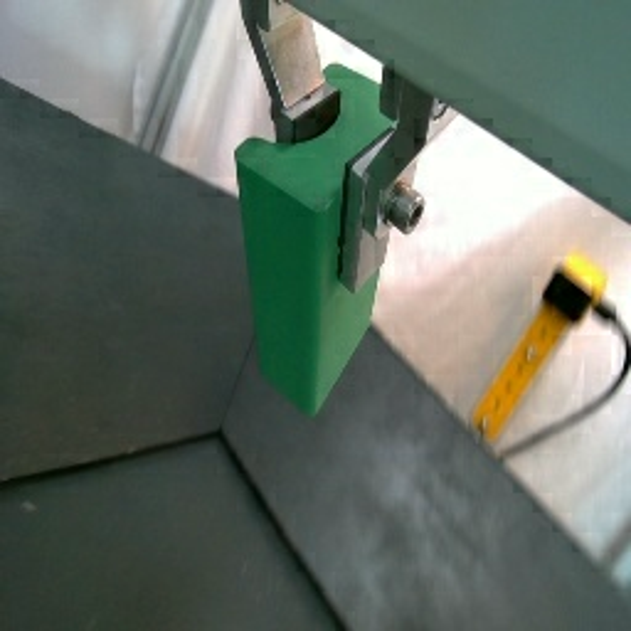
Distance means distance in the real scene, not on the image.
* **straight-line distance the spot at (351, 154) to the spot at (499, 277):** 431 millimetres
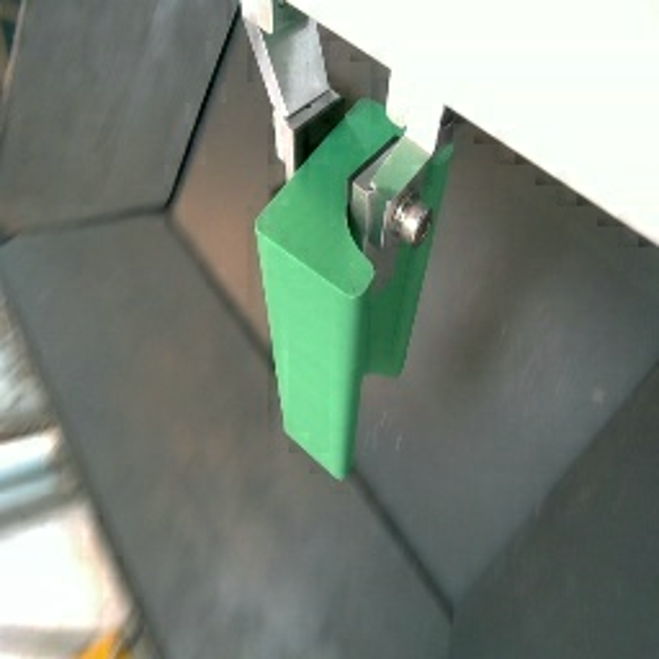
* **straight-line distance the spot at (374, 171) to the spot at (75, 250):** 538 millimetres
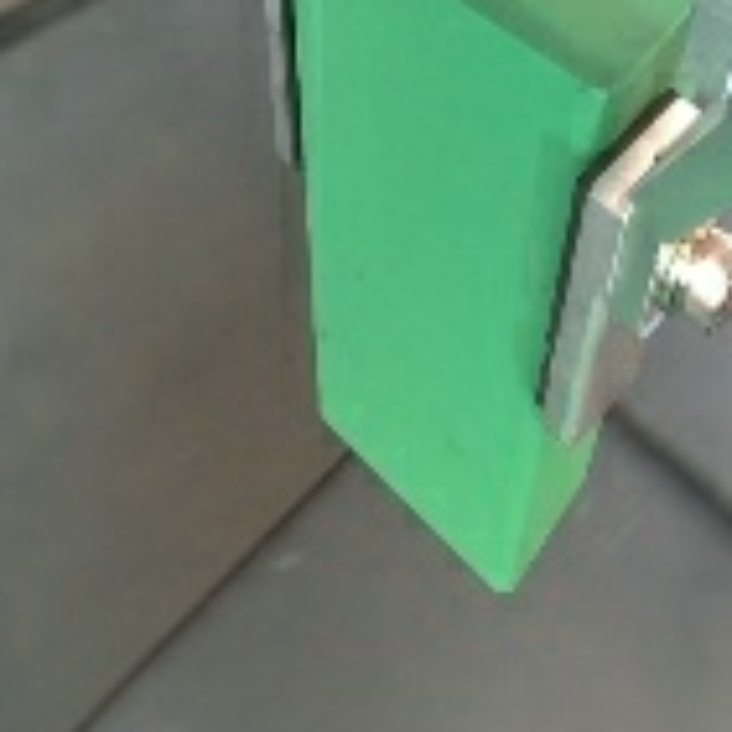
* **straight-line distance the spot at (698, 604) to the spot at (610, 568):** 47 millimetres
